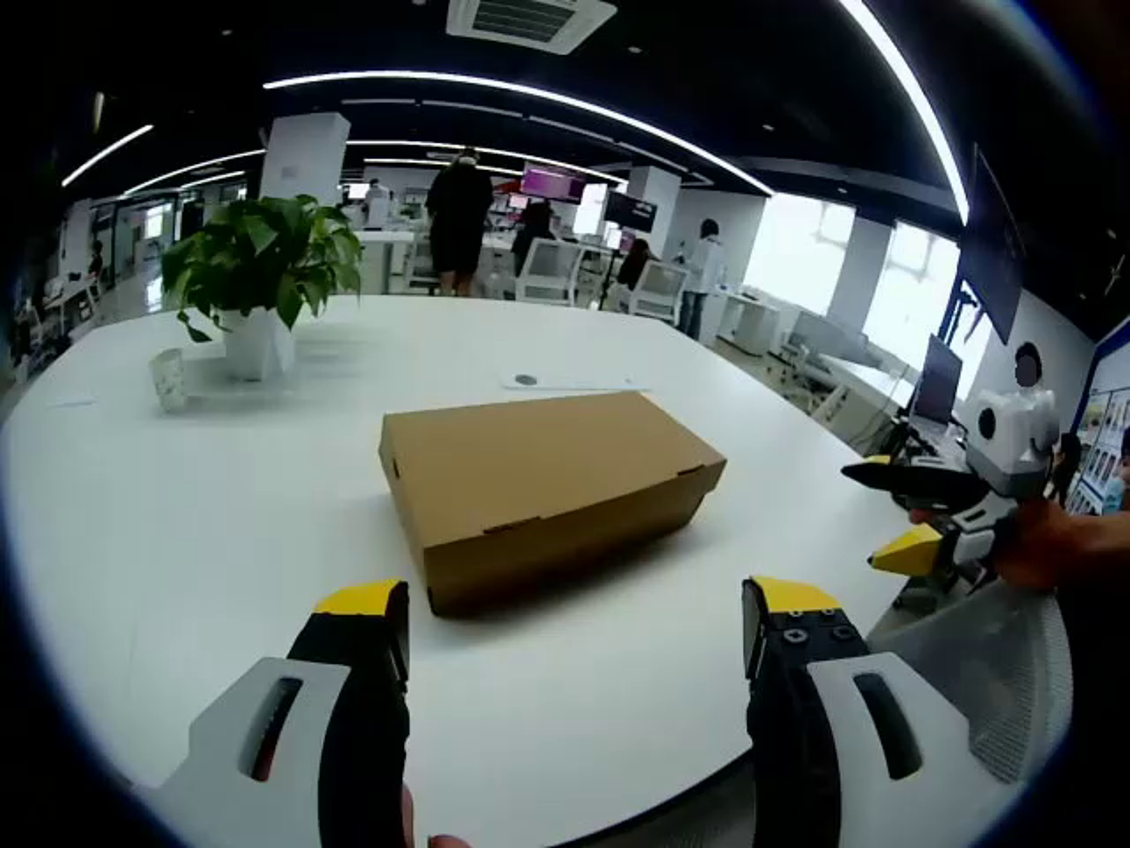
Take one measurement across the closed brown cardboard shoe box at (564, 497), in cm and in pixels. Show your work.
True size: about 16.5 cm
Edges: (527, 399), (588, 561)
Size in the image = sqrt((588 - 527)^2 + (561 - 399)^2) = 173 px
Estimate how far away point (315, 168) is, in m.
3.217
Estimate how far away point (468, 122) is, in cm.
422.3
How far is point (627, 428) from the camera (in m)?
0.375
